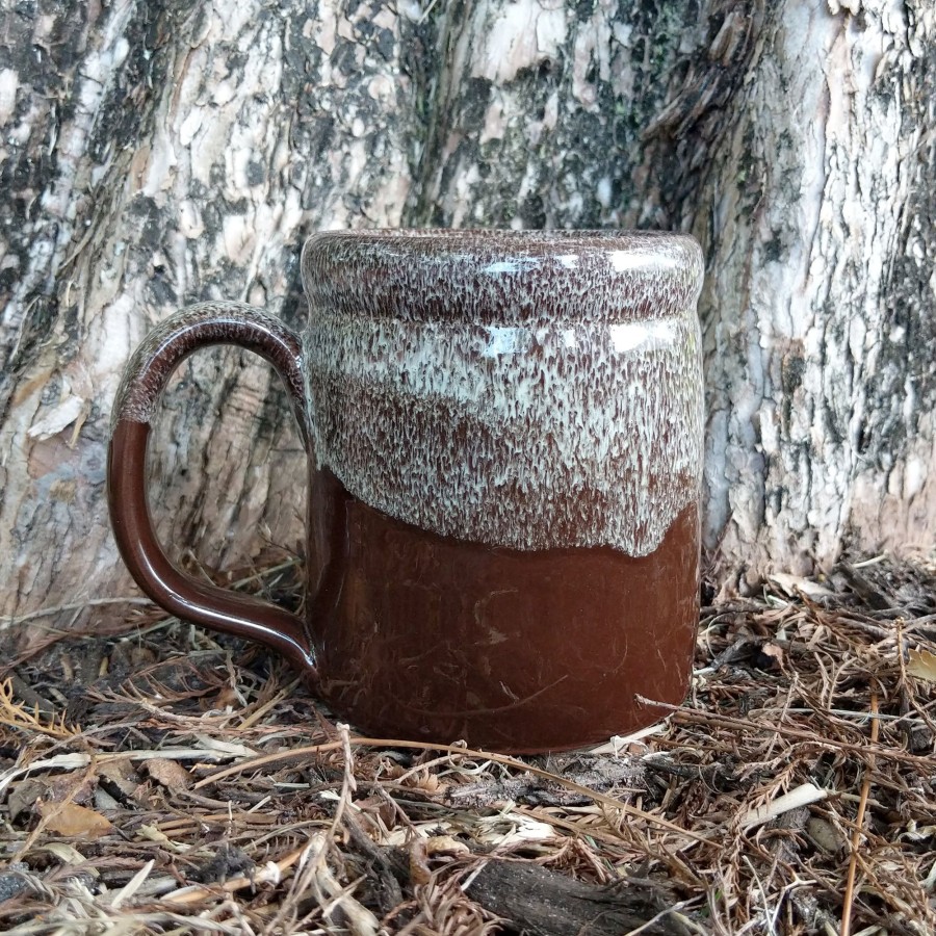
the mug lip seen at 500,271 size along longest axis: 8.4 centimeters.
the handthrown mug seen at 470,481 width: 12.7 centimeters.
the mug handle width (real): 4.7 centimeters.
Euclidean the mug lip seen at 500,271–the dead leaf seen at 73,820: 14.7 centimeters.
